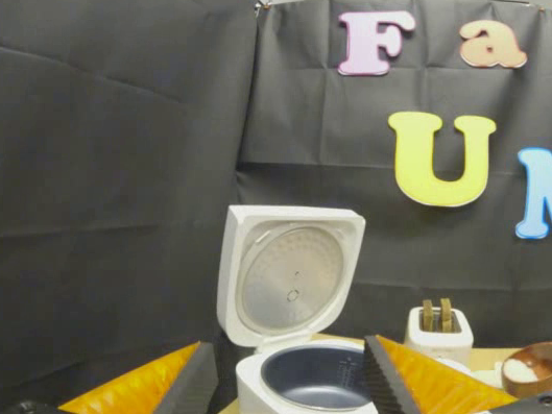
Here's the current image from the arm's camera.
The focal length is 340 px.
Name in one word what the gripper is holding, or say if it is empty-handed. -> Nothing
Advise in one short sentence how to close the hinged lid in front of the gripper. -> Swing the lid down gently on its hinge and press until it latches, keeping the fingers clear of the rim.
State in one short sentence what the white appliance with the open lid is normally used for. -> It is normally used for cooking rice.
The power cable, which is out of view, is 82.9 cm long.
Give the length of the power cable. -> 82.9 cm
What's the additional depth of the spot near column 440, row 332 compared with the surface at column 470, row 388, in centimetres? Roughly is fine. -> Roughly 52 centimeters
